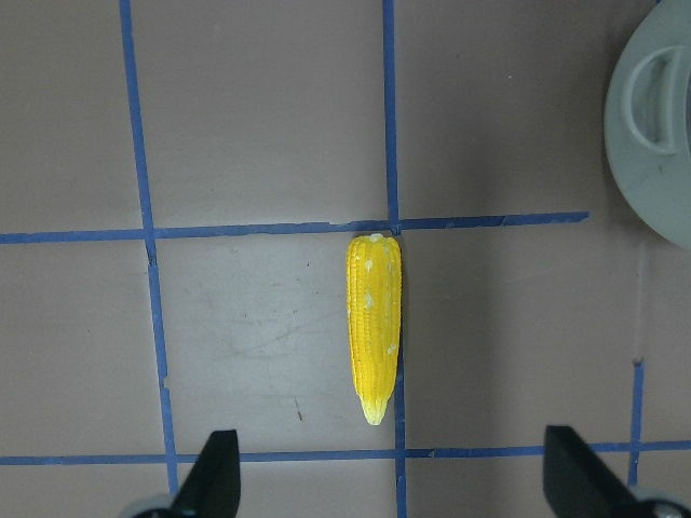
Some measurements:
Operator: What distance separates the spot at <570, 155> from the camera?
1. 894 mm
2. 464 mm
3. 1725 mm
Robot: 2.
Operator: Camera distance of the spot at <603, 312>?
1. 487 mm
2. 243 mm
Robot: 1.
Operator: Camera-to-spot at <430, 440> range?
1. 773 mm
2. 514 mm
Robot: 2.
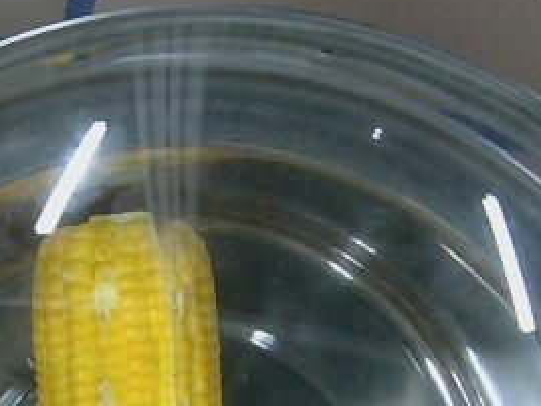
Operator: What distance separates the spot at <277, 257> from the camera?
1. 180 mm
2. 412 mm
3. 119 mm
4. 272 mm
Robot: 4.
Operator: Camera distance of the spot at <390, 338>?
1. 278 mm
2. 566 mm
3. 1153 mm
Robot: 1.
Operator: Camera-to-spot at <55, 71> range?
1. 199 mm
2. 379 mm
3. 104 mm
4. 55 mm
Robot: 1.
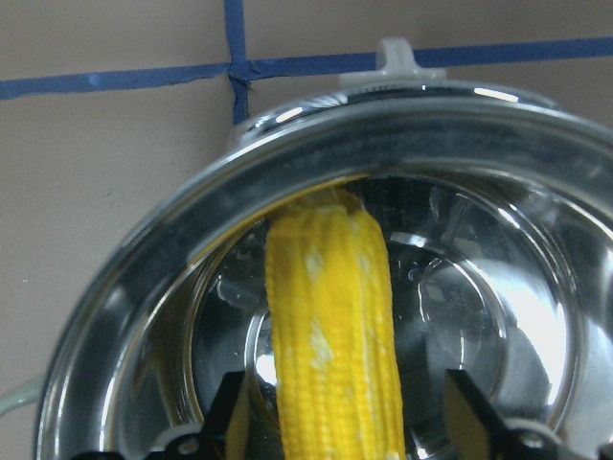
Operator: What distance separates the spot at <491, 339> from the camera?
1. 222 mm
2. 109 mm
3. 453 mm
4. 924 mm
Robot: 1.
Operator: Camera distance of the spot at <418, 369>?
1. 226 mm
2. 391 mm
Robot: 1.
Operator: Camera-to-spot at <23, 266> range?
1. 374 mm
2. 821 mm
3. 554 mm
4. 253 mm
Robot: 4.
